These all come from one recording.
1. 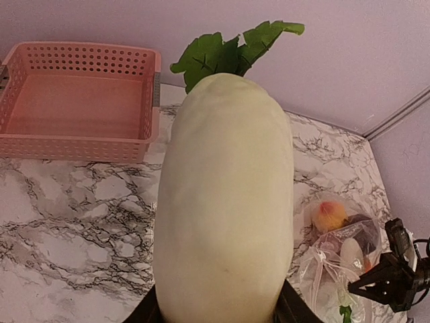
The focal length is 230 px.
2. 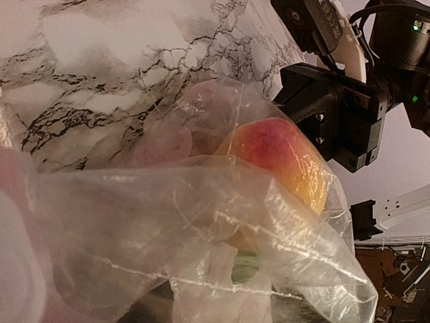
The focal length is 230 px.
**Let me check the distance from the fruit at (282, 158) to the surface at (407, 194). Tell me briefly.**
Close to 47.5 cm.

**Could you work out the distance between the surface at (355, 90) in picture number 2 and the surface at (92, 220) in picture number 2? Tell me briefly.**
About 17.7 cm apart.

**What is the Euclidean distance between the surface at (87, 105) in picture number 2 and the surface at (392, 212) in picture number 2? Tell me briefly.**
Around 54.0 cm, point to point.

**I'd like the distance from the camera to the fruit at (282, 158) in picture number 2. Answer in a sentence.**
The depth is 9.8 cm.

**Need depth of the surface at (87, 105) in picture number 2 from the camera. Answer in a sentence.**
Its depth is about 8.3 cm.

